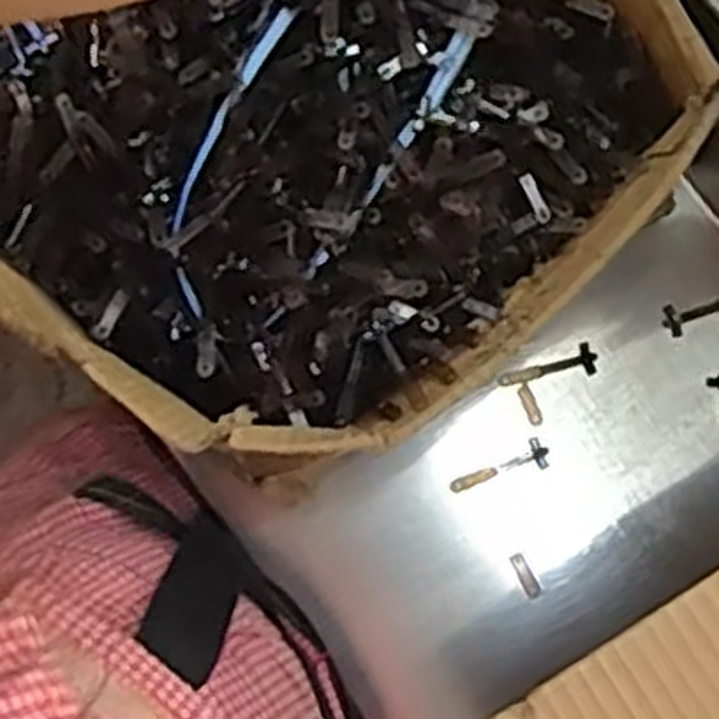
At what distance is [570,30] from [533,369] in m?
0.17

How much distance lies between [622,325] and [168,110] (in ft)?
0.82

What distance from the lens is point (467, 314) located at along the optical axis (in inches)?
19.28

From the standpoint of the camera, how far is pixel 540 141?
0.48 m

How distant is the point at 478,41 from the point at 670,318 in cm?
18.4

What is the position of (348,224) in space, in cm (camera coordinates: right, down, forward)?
(-0.5, -5.7, 48.2)

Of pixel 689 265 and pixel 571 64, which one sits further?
pixel 689 265

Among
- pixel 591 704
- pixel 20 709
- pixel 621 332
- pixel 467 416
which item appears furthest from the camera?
pixel 467 416

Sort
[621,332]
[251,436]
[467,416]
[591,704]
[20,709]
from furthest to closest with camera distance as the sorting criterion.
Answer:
1. [467,416]
2. [621,332]
3. [251,436]
4. [591,704]
5. [20,709]

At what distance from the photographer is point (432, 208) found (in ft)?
1.62

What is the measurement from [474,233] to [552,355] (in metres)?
0.11

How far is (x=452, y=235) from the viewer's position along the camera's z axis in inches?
19.53

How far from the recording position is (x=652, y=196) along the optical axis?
1.527 ft

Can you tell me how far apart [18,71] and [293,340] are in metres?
0.17

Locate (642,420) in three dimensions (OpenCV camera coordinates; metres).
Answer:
(0.144, 0.031, 0.576)

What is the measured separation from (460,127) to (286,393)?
0.14 meters

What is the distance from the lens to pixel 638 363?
1.903 ft

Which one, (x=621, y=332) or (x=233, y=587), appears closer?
(x=233, y=587)

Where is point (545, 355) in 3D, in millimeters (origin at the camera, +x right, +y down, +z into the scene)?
(95, -2, 583)

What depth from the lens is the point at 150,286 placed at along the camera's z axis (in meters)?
0.50

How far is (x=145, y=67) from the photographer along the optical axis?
0.49m

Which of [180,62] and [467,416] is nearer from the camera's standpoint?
[180,62]

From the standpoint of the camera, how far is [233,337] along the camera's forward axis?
49.6cm
